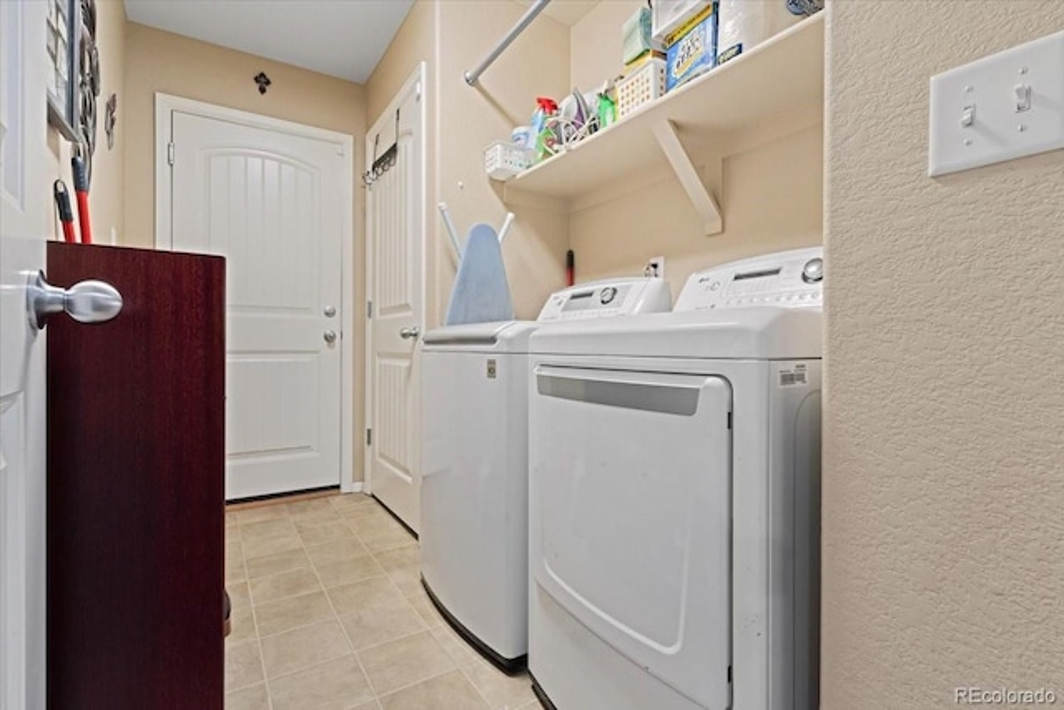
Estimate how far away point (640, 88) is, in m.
1.586
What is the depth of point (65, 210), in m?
1.083
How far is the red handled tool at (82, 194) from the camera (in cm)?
115.3
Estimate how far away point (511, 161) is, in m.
2.113
